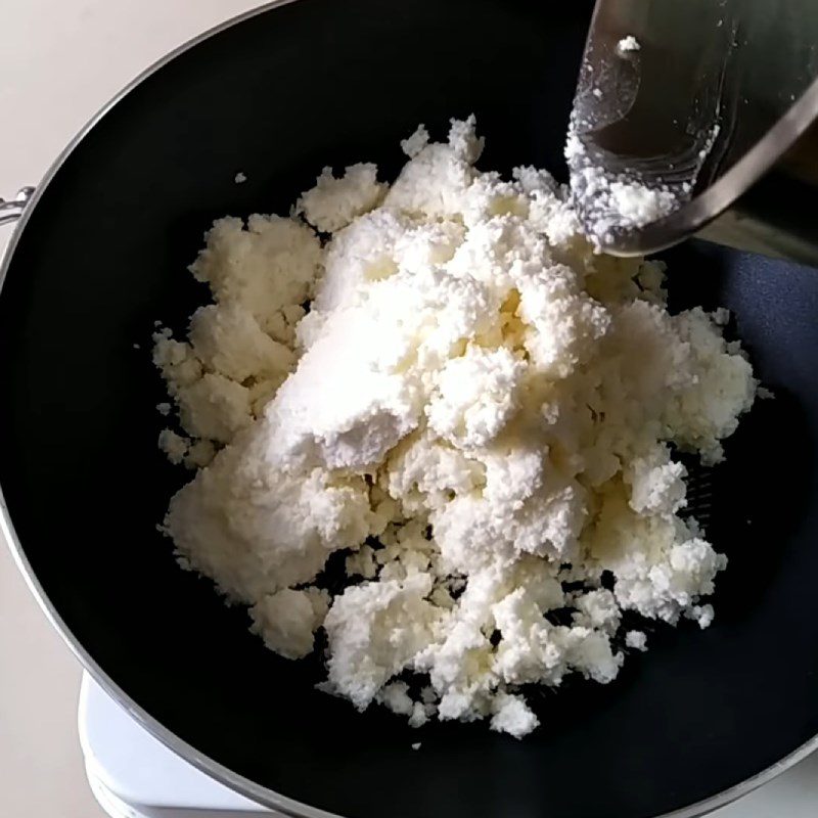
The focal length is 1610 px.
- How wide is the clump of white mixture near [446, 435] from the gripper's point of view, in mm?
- 190 mm
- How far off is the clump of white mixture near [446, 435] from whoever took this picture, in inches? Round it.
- 18 in
